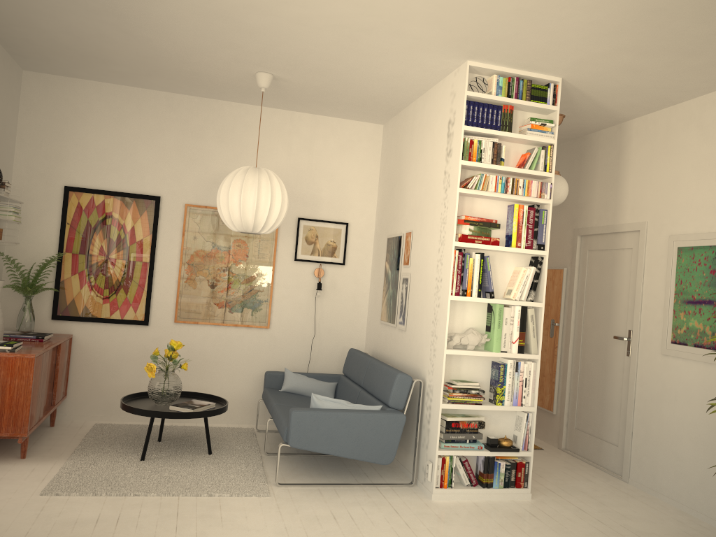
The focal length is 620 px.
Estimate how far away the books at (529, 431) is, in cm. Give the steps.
Edges: (530, 412), (527, 451)
Real span ≈ 26.7 cm
Apparent span = √((530 - 527)² + (451 - 412)²) = 39 px
Distance from the camera = focal length · real span / apparent span = 620 · 26.7 / 39 = 424.5 cm
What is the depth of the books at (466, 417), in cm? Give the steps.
Edges: (441, 417), (484, 417)
Real span ≈ 29.4 cm
Apparent span = 484 - 441 = 43 px
Distance from the camera = focal length · real span / apparent span = 620 · 29.4 / 43 = 423.9 cm
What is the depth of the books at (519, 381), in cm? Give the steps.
Edges: (520, 361), (517, 406)
Real span ≈ 31.1 cm
Apparent span = √((520 - 517)² + (406 - 361)²) = 45 px
Distance from the camera = focal length · real span / apparent span = 620 · 31.1 / 45 = 428.5 cm
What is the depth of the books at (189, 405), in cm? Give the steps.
Edges: (169, 405), (215, 405)
Real span ≈ 33.2 cm
Apparent span = 215 - 169 = 46 px
Distance from the camera = focal length · real span / apparent span = 620 · 33.2 / 46 = 447.5 cm
